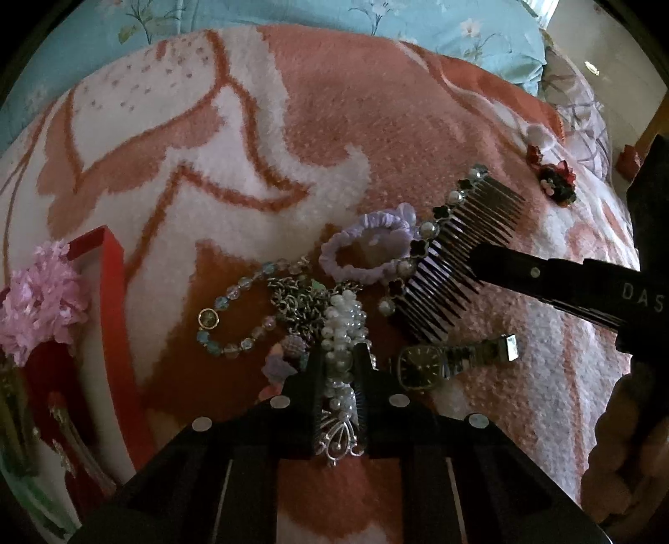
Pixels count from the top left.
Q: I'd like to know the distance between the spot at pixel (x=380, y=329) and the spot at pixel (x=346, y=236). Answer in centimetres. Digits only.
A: 5.6
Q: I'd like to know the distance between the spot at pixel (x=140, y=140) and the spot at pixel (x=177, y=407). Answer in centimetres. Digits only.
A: 19.9
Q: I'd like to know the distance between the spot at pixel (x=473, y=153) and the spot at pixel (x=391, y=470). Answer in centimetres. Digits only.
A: 24.7
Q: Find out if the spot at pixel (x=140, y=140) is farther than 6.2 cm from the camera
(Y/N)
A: Y.
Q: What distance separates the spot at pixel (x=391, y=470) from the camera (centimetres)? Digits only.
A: 10.4
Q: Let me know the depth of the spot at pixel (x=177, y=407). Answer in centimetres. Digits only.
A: 9.3
